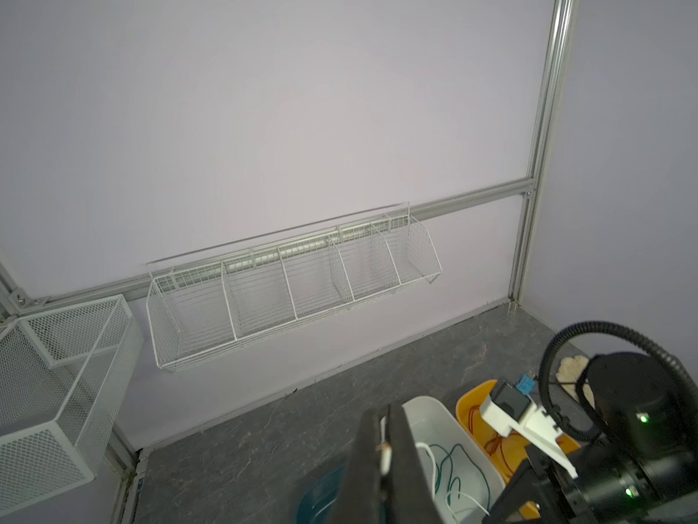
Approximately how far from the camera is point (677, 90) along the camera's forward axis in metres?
0.51

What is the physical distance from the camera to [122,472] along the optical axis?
725mm

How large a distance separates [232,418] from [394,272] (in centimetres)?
53.6

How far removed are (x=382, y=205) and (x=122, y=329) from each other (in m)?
0.57

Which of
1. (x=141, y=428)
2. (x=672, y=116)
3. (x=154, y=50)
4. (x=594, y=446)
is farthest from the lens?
(x=141, y=428)

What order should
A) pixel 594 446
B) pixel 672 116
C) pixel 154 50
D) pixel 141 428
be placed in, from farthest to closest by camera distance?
pixel 141 428
pixel 672 116
pixel 154 50
pixel 594 446

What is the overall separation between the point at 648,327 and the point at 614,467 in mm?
639

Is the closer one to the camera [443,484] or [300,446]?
[443,484]

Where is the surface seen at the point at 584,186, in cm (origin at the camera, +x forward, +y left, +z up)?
(72.2, -62.9, 18.7)

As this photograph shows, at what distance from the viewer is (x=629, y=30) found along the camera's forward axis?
56.5 cm

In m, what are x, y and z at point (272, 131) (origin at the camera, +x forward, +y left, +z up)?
(0.579, 0.144, 0.235)

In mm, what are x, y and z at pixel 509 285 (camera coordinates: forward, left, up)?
(1021, -587, -79)

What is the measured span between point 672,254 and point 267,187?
0.88 meters

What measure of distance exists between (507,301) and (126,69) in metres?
1.13

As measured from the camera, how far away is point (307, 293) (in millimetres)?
739

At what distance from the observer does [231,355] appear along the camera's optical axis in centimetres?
75.0

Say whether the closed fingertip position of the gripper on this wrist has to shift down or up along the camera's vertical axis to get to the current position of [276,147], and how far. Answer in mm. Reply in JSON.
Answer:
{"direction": "up", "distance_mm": 259}

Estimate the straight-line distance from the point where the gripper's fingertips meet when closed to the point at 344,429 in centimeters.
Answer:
68.4

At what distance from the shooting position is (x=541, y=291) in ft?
3.04

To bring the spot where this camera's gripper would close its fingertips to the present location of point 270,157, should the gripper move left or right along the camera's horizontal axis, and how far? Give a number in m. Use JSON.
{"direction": "left", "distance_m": 0.160}

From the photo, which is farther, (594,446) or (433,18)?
(433,18)

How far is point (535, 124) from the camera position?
77.8 cm

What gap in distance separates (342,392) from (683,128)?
3.039ft

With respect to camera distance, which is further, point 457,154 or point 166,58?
point 457,154

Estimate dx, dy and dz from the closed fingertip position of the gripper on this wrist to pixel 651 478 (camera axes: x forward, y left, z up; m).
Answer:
(0.134, -0.250, -0.124)

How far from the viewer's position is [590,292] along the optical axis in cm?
76.9

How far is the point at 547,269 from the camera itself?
2.899 ft
